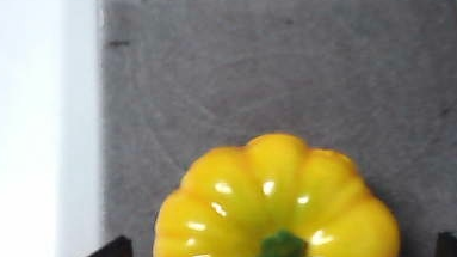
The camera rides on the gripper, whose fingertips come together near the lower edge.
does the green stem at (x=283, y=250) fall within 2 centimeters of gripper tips No
